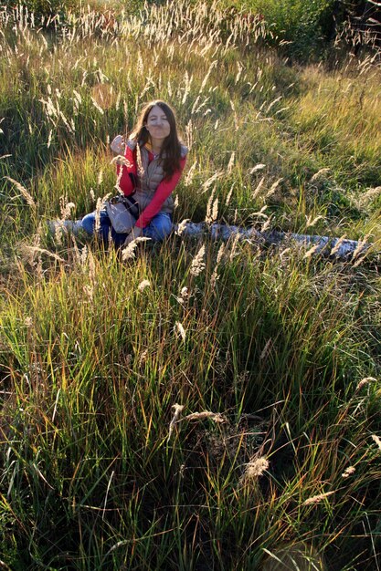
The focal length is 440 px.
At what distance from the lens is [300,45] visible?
8.11 m

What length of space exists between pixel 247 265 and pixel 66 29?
19.3 ft

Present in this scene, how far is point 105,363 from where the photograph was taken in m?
1.80

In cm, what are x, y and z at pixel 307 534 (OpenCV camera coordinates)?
(39, 83, 145)

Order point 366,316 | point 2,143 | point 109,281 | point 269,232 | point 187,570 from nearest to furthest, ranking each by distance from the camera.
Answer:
point 187,570, point 109,281, point 366,316, point 269,232, point 2,143

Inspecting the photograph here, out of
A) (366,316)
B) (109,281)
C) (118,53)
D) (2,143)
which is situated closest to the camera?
(109,281)

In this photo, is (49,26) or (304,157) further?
(49,26)

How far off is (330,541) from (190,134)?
2.50 meters

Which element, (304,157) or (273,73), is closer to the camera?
(304,157)

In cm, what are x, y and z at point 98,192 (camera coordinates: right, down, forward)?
(-68, -69, 323)

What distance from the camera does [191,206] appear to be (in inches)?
130

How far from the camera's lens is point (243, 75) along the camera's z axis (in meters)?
6.02

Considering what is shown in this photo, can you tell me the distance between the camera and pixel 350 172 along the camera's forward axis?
4496mm

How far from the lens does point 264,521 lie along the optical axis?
140 cm

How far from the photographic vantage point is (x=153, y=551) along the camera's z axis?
4.64 ft

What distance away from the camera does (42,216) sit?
8.94 feet

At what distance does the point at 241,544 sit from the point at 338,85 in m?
6.17

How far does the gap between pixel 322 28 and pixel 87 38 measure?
5.58 meters

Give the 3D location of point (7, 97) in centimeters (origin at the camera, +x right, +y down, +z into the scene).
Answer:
(-180, -186, 430)

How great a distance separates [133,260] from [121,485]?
123 centimetres

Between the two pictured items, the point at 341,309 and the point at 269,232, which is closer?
the point at 341,309

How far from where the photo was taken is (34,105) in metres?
4.28

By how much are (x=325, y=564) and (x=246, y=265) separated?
1.42m
